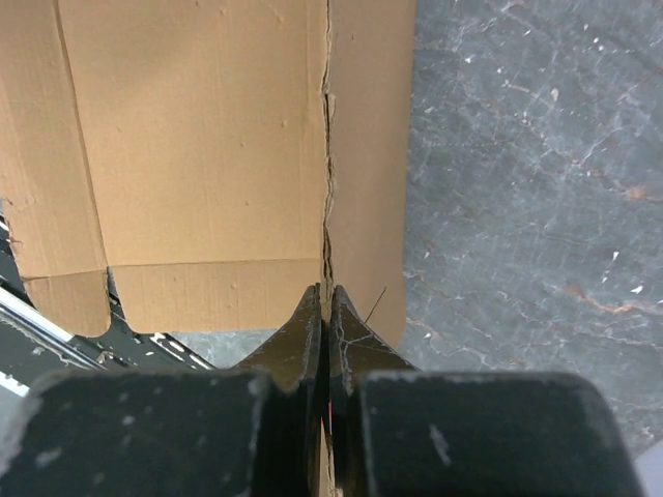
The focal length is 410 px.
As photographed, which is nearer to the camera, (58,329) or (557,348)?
(58,329)

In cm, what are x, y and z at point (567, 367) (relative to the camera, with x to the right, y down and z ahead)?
(23.7, 11.8, 40.3)

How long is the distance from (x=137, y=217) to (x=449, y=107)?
261 mm

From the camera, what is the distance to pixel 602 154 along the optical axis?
1.101 ft

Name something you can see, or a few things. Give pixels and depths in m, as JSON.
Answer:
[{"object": "cardboard", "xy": [198, 155], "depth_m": 0.315}]

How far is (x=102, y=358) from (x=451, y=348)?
31.4 centimetres

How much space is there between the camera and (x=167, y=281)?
33.8cm

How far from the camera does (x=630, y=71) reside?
0.32m

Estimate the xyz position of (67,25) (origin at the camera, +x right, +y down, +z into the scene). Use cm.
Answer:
(-18.1, -15.4, 27.5)

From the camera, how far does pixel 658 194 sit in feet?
1.15

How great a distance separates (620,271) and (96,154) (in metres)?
0.46

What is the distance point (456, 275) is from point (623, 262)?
160mm

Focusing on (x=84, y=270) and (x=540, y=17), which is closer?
(x=540, y=17)

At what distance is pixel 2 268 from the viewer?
0.32 m

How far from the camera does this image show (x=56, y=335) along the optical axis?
0.34 metres

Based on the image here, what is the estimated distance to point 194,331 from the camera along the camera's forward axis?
347 millimetres

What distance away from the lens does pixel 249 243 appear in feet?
1.11

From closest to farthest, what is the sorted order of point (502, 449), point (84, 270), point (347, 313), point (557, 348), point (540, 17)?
1. point (502, 449)
2. point (347, 313)
3. point (540, 17)
4. point (84, 270)
5. point (557, 348)
